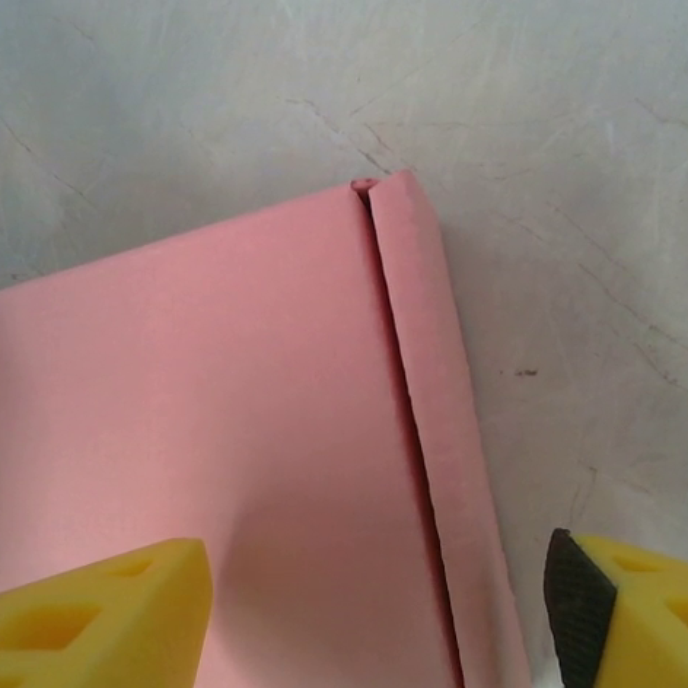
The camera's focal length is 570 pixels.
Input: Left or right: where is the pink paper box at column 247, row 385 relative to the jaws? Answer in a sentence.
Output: The lateral correction needed for the pink paper box is to the left.
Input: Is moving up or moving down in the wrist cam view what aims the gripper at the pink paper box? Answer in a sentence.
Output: In the wrist camera frame, the gripper points at the pink paper box by going up.
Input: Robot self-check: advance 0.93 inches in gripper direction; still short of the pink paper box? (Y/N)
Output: N.
